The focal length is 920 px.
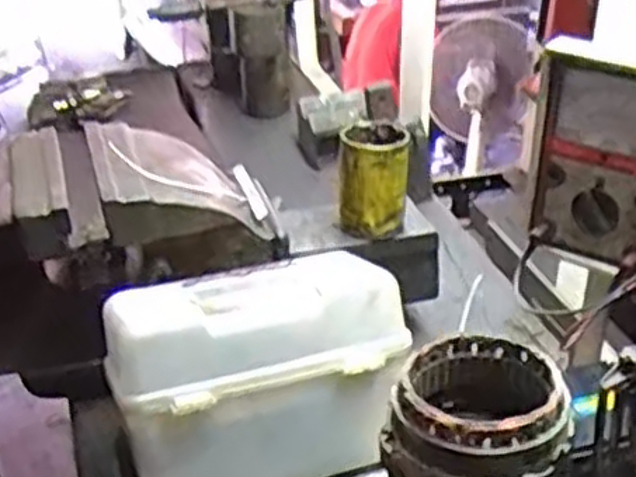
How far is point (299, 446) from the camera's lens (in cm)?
86.1

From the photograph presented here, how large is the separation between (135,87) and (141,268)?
36.81 inches

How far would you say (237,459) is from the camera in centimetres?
84.4

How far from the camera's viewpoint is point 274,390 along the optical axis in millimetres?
831

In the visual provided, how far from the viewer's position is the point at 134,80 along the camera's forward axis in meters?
1.87

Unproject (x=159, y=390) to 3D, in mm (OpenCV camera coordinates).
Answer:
(-138, 132, 795)

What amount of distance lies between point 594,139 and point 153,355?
0.41 metres

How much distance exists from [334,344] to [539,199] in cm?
22.3

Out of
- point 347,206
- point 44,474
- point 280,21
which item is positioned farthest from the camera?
point 44,474

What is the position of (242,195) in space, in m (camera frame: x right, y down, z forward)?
(-0.084, -0.047, 1.034)

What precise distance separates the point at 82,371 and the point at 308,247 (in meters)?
0.28

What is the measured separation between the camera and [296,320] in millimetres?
838

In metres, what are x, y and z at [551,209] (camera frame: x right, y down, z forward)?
(0.197, -0.024, 0.777)

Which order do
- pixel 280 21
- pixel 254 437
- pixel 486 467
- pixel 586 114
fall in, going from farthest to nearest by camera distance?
pixel 280 21 > pixel 254 437 > pixel 586 114 > pixel 486 467

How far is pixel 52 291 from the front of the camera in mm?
937

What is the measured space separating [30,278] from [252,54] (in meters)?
0.81

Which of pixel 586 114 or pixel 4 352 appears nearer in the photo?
pixel 586 114

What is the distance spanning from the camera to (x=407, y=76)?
1854 millimetres

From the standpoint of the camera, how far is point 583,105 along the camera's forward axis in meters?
0.73

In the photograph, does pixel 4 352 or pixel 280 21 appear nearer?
pixel 4 352

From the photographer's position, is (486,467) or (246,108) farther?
(246,108)

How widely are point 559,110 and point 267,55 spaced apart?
98.5 centimetres

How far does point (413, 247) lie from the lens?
1090 millimetres
